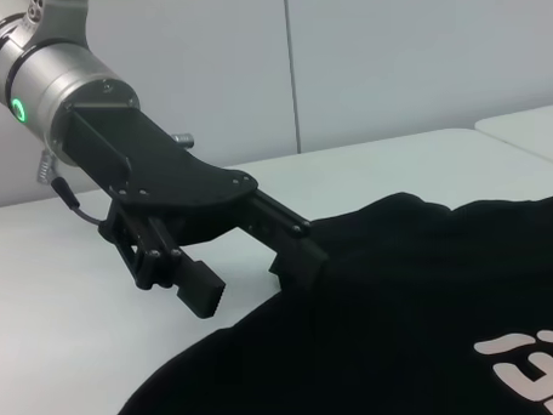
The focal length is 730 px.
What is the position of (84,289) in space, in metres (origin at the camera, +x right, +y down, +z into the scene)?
(-0.140, 0.060, 0.547)

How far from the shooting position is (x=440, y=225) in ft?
1.879

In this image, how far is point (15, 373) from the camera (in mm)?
450

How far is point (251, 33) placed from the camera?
2.564 ft

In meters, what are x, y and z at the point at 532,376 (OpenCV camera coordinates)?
(0.136, 0.090, 0.387)

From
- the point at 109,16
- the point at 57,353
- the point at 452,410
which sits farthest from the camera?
the point at 109,16

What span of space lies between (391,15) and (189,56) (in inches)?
9.01

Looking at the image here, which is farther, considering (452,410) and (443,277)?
(443,277)

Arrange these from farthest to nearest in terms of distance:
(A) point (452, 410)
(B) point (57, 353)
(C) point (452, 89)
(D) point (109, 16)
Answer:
1. (C) point (452, 89)
2. (D) point (109, 16)
3. (B) point (57, 353)
4. (A) point (452, 410)

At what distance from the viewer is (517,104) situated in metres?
0.897

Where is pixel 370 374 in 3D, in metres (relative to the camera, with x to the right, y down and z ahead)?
(0.051, 0.091, 0.400)

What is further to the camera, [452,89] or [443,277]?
[452,89]

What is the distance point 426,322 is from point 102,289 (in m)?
0.240

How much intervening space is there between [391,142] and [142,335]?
43.7 cm

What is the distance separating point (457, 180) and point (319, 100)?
8.23 inches

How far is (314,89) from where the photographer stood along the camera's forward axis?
821 mm

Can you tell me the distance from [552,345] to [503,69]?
53.5 cm

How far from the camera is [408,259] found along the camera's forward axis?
1.718 ft

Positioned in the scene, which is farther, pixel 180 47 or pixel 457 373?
pixel 180 47

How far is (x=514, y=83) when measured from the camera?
88.5 centimetres

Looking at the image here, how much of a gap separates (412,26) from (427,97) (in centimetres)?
8.6

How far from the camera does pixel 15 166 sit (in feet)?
2.452

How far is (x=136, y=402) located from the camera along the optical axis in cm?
39.1
